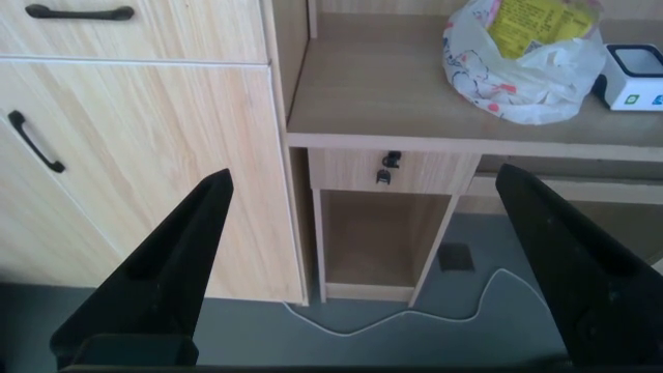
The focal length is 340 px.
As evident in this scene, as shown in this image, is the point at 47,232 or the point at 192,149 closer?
the point at 192,149

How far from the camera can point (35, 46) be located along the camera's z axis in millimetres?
429

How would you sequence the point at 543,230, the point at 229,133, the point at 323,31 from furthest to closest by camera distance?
the point at 323,31
the point at 229,133
the point at 543,230

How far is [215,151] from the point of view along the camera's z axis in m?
0.545

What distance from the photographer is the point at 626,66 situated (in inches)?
21.40

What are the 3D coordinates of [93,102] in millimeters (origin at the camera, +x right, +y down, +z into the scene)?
(-346, -132, 485)

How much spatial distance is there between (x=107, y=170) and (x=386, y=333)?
81.9 centimetres

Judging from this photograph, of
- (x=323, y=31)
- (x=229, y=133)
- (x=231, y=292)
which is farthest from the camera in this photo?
(x=231, y=292)

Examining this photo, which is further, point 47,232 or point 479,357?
point 479,357

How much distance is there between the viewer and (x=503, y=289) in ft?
3.530

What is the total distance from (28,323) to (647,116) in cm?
156.2

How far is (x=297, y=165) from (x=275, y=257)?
27.1cm

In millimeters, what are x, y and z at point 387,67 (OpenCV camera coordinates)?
(106, -237, 638)

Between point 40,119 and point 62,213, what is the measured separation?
0.887 ft

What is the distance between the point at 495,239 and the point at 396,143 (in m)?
0.854

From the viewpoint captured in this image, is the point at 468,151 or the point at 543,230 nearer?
the point at 543,230

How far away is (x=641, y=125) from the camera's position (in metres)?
0.548

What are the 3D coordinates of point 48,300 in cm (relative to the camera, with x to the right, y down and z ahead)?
(-86.8, 32.9, 102.4)

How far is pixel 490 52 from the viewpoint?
50.9 centimetres

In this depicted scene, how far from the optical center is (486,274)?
1106 mm

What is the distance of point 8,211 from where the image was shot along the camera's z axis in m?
0.711

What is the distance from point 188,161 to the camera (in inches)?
22.17

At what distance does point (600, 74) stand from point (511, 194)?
636 mm
